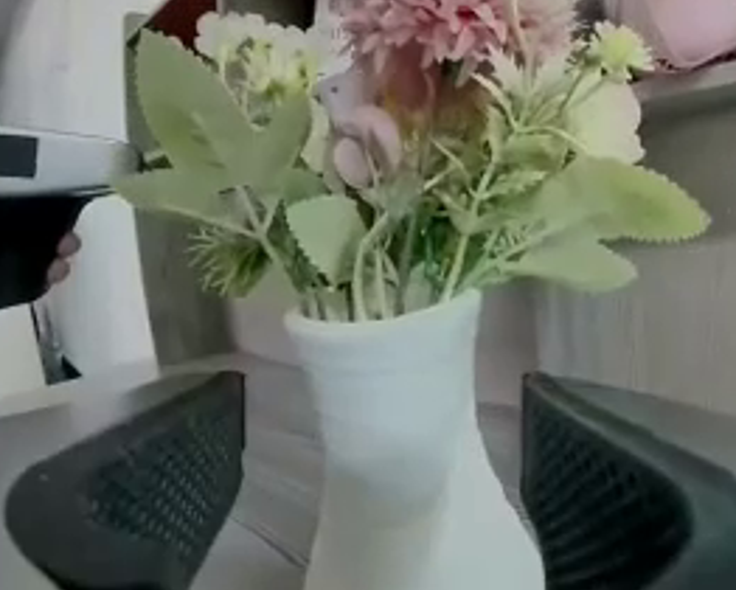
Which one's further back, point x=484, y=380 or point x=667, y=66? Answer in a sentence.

Ranking point x=484, y=380 and point x=667, y=66 by depth, the farther comes out as point x=484, y=380.

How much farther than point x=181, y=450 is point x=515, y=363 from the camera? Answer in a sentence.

The additional distance from the camera to point x=515, y=363, beyond point x=181, y=450, is 33.1 cm.

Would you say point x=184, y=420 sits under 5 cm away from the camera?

nope

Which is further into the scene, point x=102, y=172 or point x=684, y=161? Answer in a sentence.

Between point x=102, y=172 and point x=684, y=161, the more distant from the lens is point x=684, y=161.

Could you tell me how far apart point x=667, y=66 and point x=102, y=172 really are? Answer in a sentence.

distance from point x=667, y=66 to point x=102, y=172 is roughly 30.2 cm

